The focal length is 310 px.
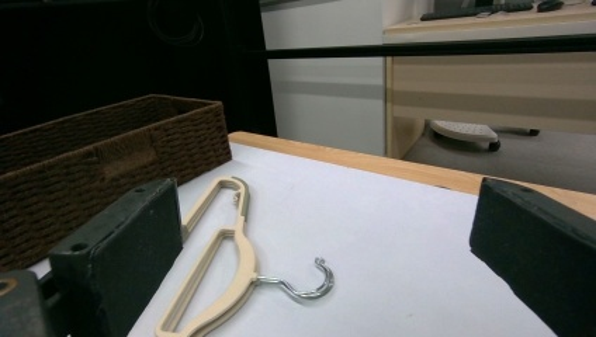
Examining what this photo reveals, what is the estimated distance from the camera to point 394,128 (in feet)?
5.279

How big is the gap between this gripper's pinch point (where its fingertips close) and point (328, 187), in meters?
0.368

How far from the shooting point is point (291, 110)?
1.858m

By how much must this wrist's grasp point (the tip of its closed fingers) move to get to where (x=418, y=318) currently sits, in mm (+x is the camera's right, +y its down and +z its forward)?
(97, 125, 154)

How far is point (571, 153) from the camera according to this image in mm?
1611

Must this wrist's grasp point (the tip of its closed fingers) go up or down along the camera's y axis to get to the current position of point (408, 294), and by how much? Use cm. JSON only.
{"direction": "down", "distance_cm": 11.4}

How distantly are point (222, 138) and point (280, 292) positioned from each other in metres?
0.358

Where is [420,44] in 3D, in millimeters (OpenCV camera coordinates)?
(419, -421, 1031)

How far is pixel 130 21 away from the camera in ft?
3.604

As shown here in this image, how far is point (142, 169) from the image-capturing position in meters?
0.482

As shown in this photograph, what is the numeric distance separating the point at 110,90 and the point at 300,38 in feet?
3.110

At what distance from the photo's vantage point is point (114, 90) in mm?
1097

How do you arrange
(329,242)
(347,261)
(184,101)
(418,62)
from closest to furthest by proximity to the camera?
(347,261)
(329,242)
(184,101)
(418,62)

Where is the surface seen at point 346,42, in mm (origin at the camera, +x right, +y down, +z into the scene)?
(236, -606, 1471)

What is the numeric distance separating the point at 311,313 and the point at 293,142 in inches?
17.99

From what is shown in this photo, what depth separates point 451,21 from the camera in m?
1.264

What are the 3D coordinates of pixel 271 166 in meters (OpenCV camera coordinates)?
(-0.047, -0.003, 0.570)

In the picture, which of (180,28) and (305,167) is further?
(180,28)

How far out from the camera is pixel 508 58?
1.171 meters

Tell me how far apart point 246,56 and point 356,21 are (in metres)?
0.537

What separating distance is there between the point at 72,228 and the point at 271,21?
1.527 metres

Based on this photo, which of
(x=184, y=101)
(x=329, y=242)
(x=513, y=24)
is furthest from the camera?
(x=513, y=24)

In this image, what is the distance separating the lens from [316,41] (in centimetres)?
155.4

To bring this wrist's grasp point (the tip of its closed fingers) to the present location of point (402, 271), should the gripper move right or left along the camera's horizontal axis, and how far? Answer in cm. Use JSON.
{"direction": "right", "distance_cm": 10.0}

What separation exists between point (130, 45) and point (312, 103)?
3.125ft

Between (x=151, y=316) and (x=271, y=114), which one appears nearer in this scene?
(x=151, y=316)

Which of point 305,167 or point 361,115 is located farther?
point 361,115
